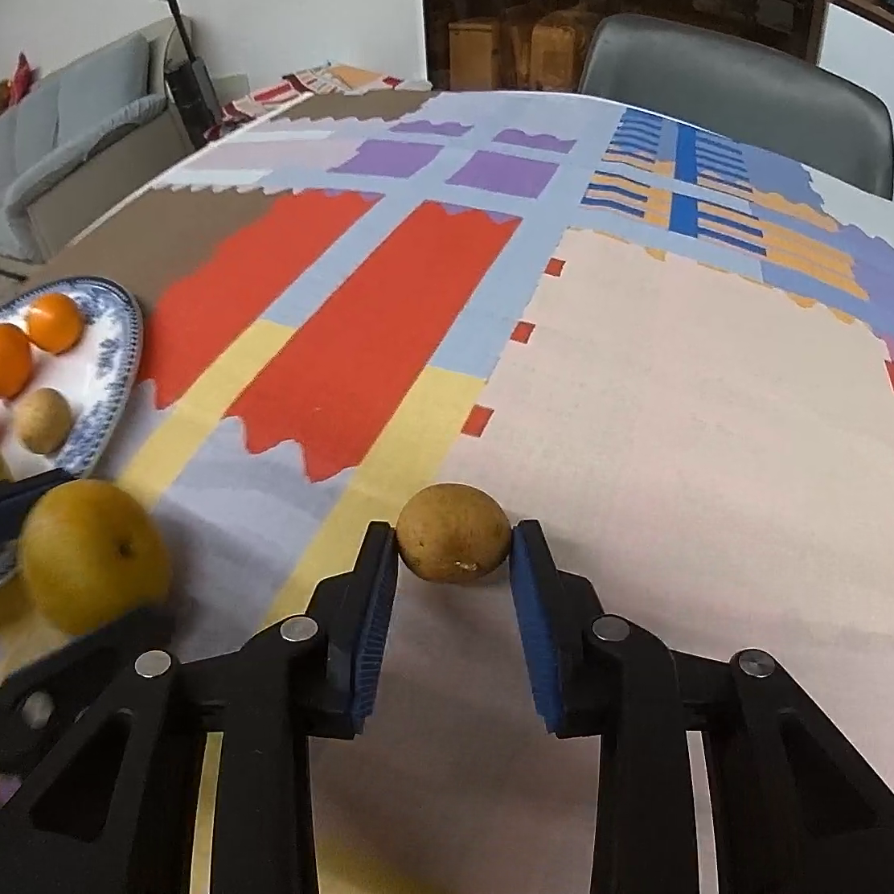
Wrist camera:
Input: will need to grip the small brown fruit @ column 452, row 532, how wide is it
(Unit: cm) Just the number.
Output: 2.7
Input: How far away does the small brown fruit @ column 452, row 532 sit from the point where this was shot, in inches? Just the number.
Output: 4.3
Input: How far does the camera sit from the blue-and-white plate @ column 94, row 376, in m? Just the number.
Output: 0.179
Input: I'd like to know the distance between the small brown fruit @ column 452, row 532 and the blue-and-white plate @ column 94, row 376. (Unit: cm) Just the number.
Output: 18.0
